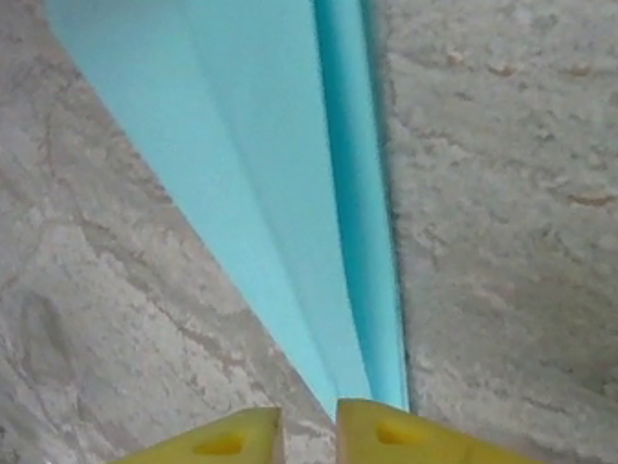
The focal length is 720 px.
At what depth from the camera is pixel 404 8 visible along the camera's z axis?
10.4 centimetres

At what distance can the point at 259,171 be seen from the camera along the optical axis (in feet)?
0.435

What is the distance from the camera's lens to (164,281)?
6.59 inches

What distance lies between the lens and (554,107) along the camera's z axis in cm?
9.4

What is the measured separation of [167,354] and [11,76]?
0.288 feet

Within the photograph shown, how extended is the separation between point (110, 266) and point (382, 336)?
8.6 centimetres

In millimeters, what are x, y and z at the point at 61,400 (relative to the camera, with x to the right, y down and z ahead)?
(-76, 51, 224)

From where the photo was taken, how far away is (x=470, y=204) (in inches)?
4.20

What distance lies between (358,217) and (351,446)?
0.047 m

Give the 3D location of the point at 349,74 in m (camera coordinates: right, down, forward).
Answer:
(0.006, -0.025, 0.112)

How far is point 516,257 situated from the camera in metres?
0.104

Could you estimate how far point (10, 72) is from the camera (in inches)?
7.56

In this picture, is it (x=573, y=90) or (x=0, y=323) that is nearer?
(x=573, y=90)

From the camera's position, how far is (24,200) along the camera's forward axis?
0.206 meters

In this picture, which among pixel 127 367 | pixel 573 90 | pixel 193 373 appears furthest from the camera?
pixel 127 367

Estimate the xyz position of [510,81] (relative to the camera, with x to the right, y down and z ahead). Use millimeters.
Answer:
(28, -21, 97)

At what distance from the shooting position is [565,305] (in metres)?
0.101

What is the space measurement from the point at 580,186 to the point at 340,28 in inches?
1.72

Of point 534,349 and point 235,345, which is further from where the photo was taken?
point 235,345

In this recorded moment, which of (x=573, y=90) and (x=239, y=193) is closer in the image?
(x=573, y=90)

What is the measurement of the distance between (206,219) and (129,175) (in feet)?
0.091

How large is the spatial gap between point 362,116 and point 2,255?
157mm

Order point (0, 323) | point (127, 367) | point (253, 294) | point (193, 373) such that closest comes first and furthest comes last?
point (253, 294)
point (193, 373)
point (127, 367)
point (0, 323)
